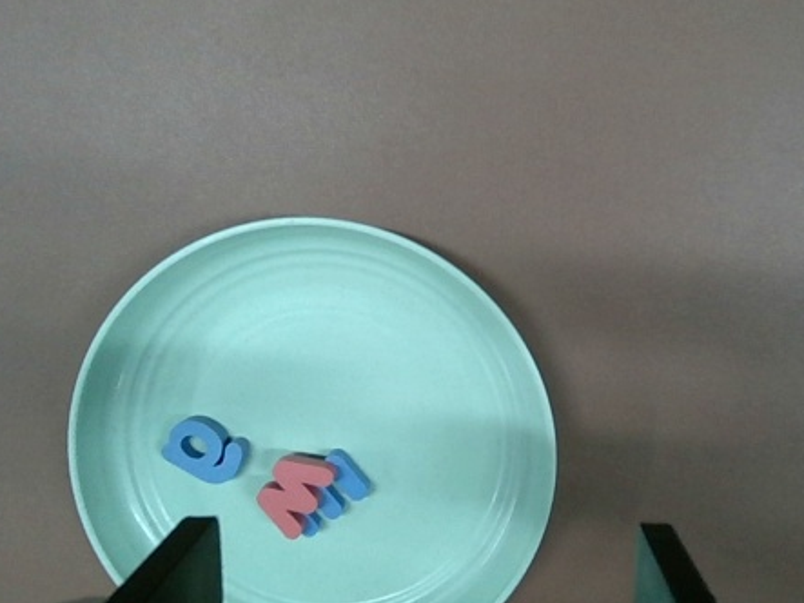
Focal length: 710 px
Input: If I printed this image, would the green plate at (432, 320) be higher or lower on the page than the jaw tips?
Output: higher
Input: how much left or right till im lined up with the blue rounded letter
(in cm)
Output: 10.9 to the left
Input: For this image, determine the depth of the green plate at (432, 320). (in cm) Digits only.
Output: 29.8
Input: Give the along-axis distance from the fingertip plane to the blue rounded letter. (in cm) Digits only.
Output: 14.3
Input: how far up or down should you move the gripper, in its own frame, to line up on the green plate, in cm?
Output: 3.8 up
